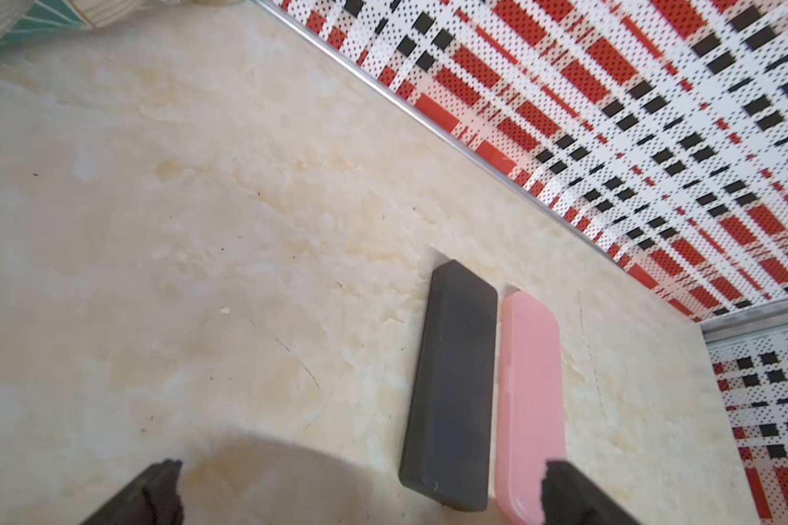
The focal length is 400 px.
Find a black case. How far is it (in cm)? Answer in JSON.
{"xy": [442, 470], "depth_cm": 29.0}
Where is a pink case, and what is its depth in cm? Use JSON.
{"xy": [528, 423], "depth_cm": 37.0}
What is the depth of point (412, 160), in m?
0.460
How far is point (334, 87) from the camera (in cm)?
43.5
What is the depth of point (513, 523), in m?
0.337
